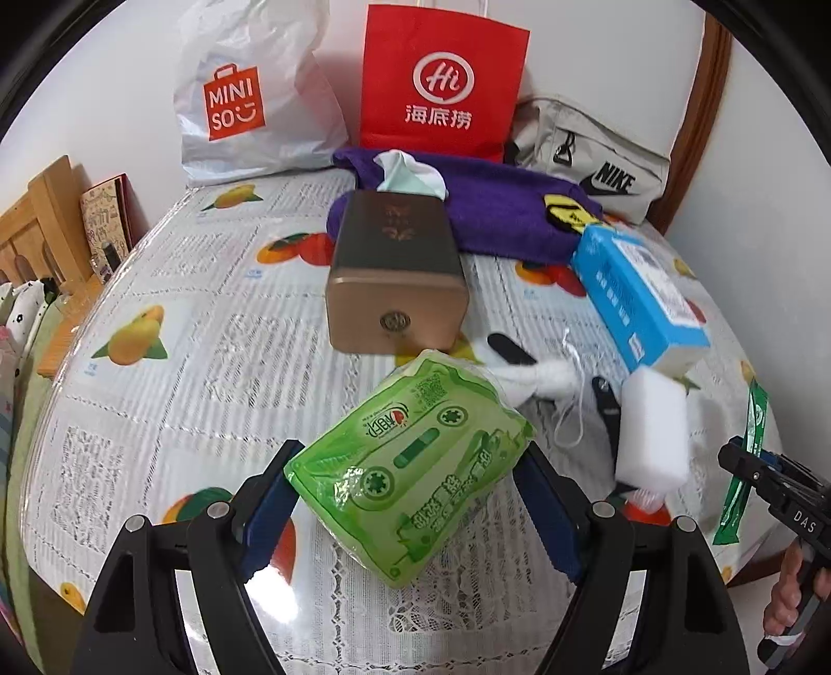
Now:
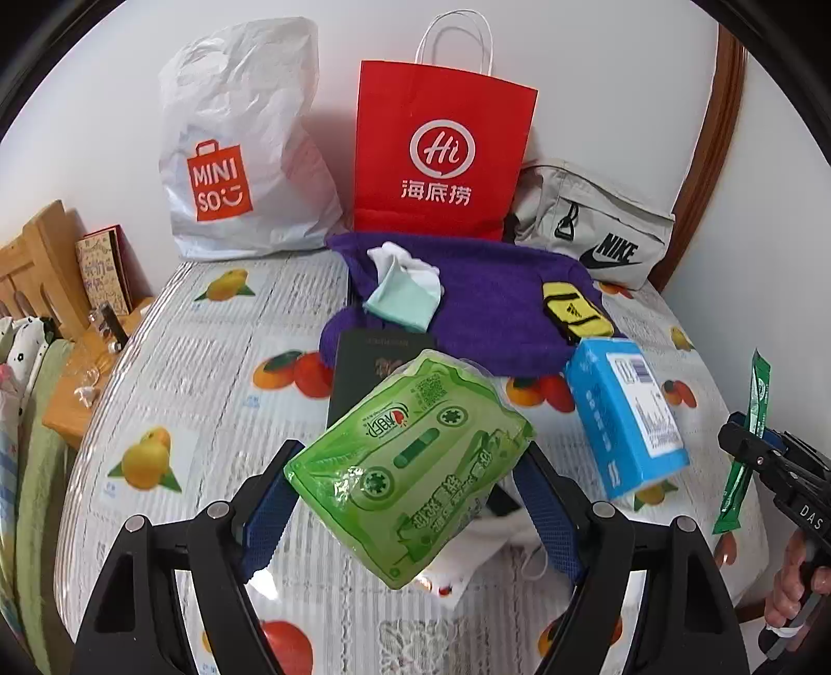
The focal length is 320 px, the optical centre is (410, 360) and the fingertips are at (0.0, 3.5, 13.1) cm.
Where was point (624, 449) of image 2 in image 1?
[644, 315]
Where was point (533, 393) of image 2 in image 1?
[543, 275]
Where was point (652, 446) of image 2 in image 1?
[671, 316]
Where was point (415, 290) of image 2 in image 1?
[421, 186]
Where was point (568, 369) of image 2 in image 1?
[575, 258]
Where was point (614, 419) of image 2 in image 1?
[628, 289]
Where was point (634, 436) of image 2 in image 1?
[652, 304]
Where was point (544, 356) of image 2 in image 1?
[550, 238]
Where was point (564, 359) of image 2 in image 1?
[570, 250]
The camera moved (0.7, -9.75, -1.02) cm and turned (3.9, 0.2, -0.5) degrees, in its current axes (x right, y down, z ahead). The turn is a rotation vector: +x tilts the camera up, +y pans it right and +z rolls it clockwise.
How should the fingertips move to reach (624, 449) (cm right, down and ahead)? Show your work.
Same point in image 1: (644, 315)
Lens distortion: too large to triangulate
Depth by eye ~ 22.4 cm
Right of the camera ~ 18.6 cm
Down from the camera ~ 7.7 cm
Offset = (right, down, depth) - fingertips = (18.6, 7.7, 22.4) - (0.0, 3.5, 13.1) = (18.6, 4.2, 9.3) cm
Is that point where the fingertips would close? no
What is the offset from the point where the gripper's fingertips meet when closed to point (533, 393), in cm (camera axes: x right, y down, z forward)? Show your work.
Same point in image 1: (543, 275)
Lens distortion: too large to triangulate
Depth by eye ~ 30.9 cm
Right of the camera ~ 12.6 cm
Down from the camera ~ 3.3 cm
Offset = (right, down, depth) - fingertips = (12.6, 3.3, 30.9) - (0.0, 3.5, 13.1) = (12.6, -0.2, 17.8) cm
Is that point where the fingertips would close? no
